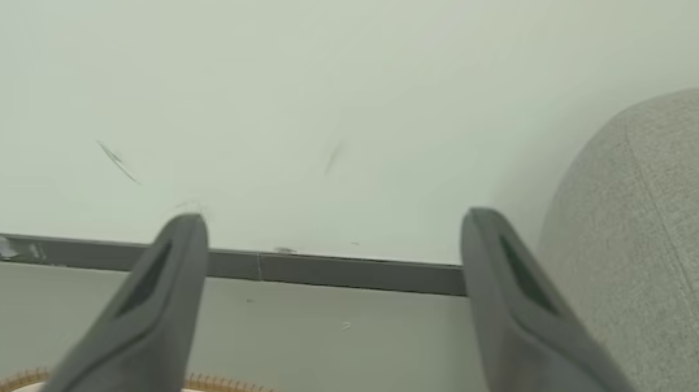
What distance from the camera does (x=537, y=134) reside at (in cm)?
63.1

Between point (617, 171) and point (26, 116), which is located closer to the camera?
point (617, 171)

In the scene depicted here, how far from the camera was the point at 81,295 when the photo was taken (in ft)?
2.624

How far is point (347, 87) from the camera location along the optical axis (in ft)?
2.074

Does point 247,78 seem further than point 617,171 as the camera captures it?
Yes

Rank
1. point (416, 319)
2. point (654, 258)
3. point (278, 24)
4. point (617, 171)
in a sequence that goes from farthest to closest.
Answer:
point (416, 319)
point (278, 24)
point (617, 171)
point (654, 258)

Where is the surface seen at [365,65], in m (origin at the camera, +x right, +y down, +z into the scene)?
(0.016, -0.123, 0.614)

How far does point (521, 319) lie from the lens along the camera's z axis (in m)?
0.085

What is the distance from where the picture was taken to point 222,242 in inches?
30.84

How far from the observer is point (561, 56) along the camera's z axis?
1.907 feet

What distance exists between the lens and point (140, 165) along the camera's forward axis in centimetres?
73.0

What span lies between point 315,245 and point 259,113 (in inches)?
7.24

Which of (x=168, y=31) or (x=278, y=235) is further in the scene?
(x=278, y=235)

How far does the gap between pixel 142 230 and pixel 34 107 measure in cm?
19.4

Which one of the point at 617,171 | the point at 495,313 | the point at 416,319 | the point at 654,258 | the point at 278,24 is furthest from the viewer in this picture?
the point at 416,319

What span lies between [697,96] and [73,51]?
0.560 m

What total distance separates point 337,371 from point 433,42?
0.355 meters

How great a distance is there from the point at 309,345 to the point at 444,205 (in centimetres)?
21.6

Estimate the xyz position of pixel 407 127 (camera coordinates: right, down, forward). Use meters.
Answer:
(0.058, -0.067, 0.648)

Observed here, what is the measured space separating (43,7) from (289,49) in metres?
0.253

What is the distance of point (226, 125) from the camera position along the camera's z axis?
67.9 centimetres

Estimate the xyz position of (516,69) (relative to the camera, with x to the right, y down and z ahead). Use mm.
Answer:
(150, -113, 595)

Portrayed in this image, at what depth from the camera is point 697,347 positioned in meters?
0.294
